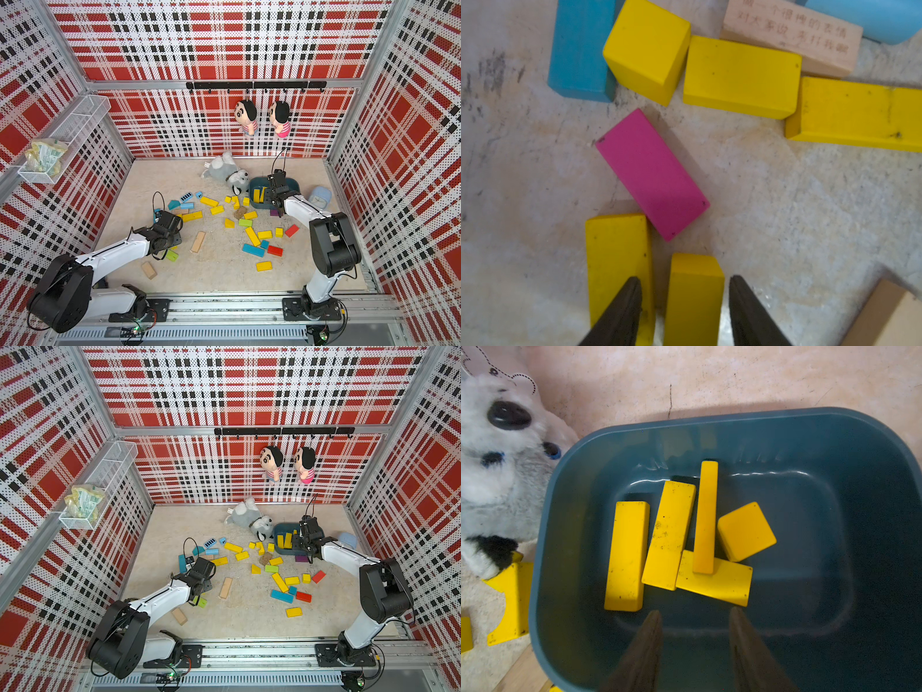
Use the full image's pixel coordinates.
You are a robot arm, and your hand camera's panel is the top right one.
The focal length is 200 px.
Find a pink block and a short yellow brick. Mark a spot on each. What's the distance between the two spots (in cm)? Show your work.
Pink block: at (652, 173), depth ~ 9.9 cm
Short yellow brick: at (693, 305), depth ~ 8.9 cm
Offset across the image ~ 5.8 cm
Depth offset = 9.9 - 8.9 = 1.0 cm
Straight-line distance = sqrt(offset across the image**2 + depth offset**2) = sqrt(5.8**2 + 1.0**2) = 5.9 cm
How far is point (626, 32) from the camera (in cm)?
8.7
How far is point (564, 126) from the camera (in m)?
0.113
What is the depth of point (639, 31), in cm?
8.8
